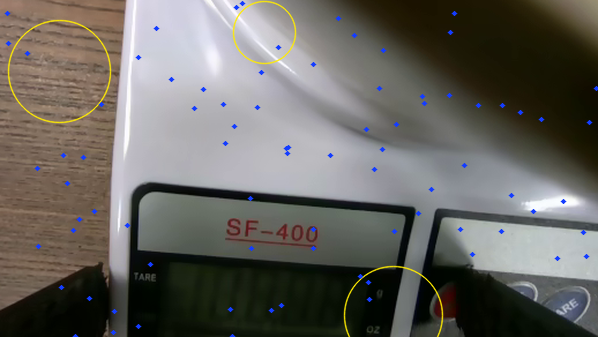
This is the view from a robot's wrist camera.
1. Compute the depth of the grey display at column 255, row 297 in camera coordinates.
~94 millimeters.
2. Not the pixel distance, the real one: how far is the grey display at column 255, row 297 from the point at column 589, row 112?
~97 millimeters.
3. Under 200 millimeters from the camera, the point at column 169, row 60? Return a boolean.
True
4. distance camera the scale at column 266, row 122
~87 millimeters.
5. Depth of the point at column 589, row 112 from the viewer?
~96 millimeters.
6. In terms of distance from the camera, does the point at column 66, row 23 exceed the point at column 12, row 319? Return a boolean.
True
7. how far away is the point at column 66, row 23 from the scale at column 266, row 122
~69 millimeters.
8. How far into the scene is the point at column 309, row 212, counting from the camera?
~91 millimeters.
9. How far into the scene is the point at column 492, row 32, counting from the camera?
~95 millimeters.
